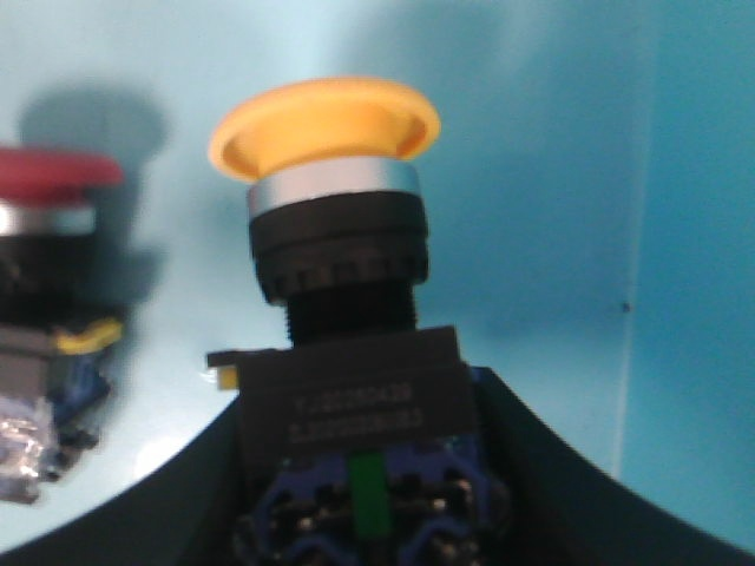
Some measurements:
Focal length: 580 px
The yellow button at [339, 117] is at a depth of 10 centimeters.
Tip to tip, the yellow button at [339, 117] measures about 4 centimeters.
